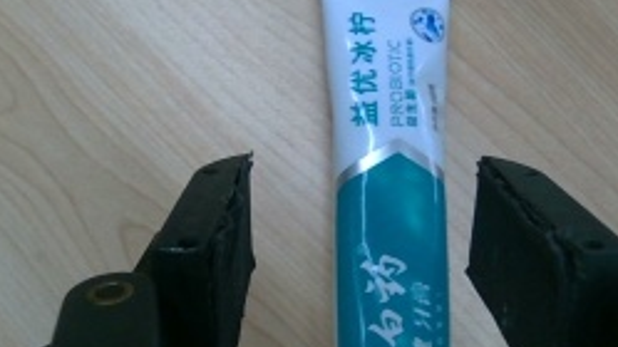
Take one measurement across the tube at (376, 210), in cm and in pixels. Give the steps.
Physical size ≈ 3.2 cm
Endpoints: (336, 210), (445, 210)
Apparent size = 445 − 336 = 109 px
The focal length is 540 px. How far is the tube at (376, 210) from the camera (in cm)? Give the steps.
Depth = focal length × physical size / apparent size = 540 × 3.2 / 109 = 15.9 cm
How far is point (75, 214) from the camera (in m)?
0.17
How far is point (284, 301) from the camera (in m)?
0.17
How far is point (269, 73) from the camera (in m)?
0.18
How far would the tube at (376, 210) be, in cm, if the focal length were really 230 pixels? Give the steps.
Depth = focal length × physical size / apparent size = 230 × 3.2 / 109 = 6.8 cm
